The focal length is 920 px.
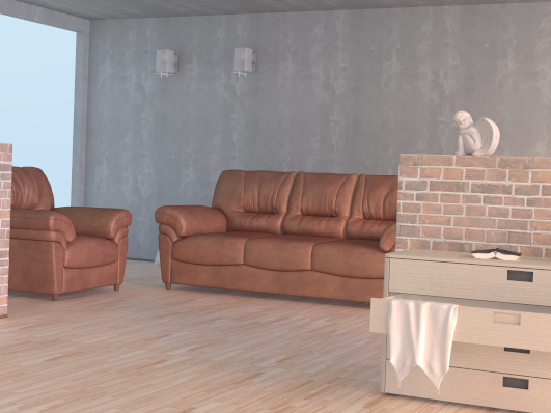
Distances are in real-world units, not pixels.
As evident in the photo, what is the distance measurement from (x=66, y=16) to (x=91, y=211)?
308 cm

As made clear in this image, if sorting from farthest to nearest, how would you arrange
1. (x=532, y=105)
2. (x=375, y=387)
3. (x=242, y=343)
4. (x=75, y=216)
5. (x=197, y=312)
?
(x=532, y=105)
(x=75, y=216)
(x=197, y=312)
(x=242, y=343)
(x=375, y=387)

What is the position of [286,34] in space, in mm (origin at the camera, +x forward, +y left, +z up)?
(8701, -110, 1626)

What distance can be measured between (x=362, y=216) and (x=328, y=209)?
29cm

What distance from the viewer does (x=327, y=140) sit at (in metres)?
8.53

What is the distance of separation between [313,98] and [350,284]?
2.57 metres

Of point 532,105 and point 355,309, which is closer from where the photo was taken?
point 355,309

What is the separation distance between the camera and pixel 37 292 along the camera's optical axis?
6520mm

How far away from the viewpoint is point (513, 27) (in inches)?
304

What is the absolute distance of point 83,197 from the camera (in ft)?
32.2

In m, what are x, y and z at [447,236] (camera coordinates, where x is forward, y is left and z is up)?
(4.26, -0.80, -0.14)

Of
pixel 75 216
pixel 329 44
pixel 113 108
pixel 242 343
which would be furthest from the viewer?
pixel 113 108

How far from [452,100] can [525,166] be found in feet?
13.1

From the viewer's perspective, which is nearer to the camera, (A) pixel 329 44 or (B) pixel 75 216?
(B) pixel 75 216

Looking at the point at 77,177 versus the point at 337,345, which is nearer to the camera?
the point at 337,345

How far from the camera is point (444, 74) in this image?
800 cm

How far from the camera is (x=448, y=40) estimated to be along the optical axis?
7978 mm

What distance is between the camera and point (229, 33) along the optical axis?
29.5ft

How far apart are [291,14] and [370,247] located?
10.0 feet

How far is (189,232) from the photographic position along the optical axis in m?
7.24

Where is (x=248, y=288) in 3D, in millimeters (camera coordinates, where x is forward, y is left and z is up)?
(6935, 199, -618)

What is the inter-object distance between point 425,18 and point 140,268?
3511mm

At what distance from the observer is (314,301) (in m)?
6.85
